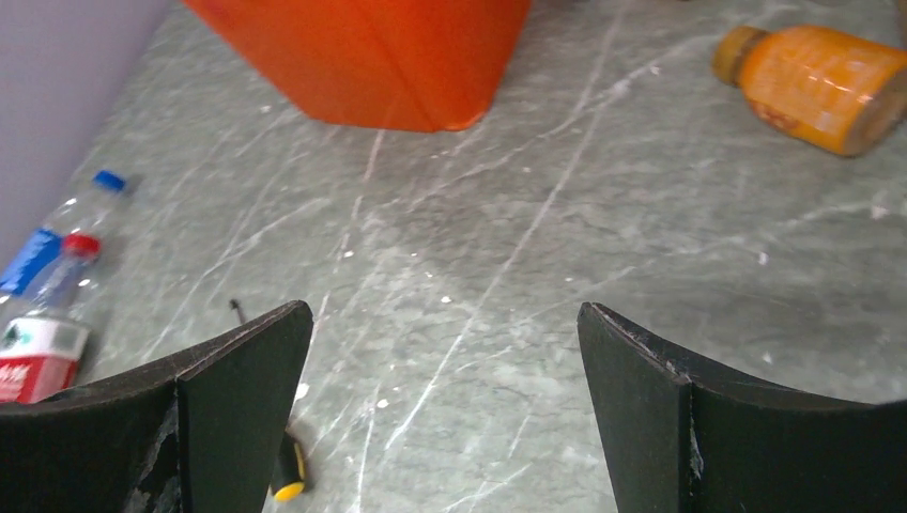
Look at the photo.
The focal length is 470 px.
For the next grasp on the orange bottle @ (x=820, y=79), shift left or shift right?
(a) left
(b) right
b
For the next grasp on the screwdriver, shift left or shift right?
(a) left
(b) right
a
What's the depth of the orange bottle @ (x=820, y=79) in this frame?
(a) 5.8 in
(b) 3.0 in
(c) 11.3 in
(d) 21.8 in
c
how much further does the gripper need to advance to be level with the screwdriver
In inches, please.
0.4 in
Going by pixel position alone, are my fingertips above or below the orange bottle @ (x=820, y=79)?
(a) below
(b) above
a
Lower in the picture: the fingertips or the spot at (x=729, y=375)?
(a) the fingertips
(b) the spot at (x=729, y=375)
b
